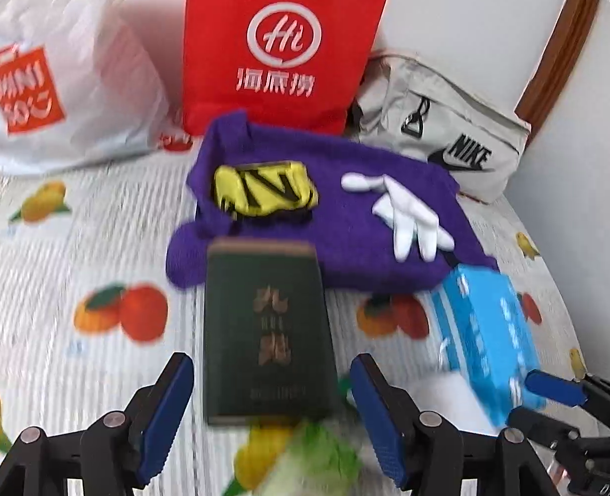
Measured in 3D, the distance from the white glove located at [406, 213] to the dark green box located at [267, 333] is 226 mm.
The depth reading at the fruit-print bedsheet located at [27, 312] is 177 mm.
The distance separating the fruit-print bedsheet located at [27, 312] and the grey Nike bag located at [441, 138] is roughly 539 mm.
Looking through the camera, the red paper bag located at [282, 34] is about 291 mm away.
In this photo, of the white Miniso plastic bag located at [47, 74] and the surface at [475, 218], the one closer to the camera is the white Miniso plastic bag located at [47, 74].
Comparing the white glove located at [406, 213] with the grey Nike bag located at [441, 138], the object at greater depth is the grey Nike bag.
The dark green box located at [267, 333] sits 170 mm from the camera.
